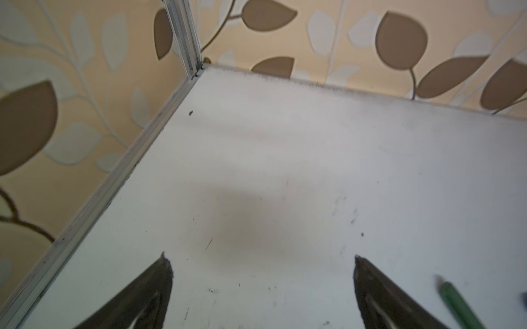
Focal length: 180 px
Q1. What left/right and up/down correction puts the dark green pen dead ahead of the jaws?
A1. 0.199 metres to the right, 0.115 metres down

